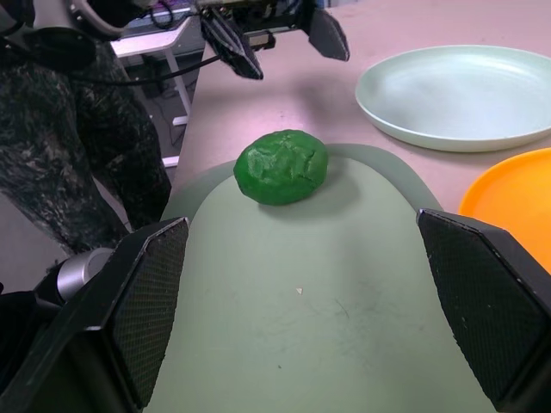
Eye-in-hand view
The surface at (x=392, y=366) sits one hundred sixty-four millimetres from the camera.
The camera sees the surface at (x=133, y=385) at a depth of sixty-three millimetres.
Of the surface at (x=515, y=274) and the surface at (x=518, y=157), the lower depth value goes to the surface at (x=515, y=274).
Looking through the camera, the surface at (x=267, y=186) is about two hundred twenty-two millimetres away.
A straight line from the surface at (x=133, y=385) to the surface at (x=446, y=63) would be four hundred thirty-nine millimetres long.
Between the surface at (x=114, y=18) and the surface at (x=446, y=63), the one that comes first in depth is the surface at (x=114, y=18).
